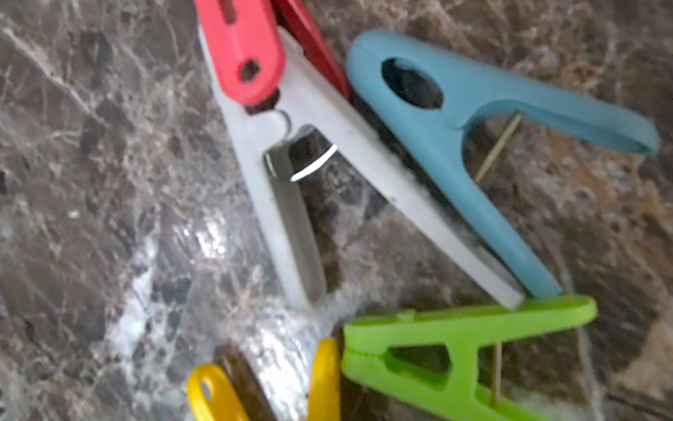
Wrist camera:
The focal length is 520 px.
the bench at column 137, row 298-the surface at column 653, row 137 closer to camera:
The surface at column 653, row 137.
distance camera to the surface at column 111, row 302:
12.7 cm.
distance camera to the surface at column 644, row 125:
8.9 cm.
camera-nearest of the surface at column 253, row 37 and the surface at column 196, row 127:
The surface at column 253, row 37.
sensor-to-surface at column 228, row 369 distance:
12.2 cm.
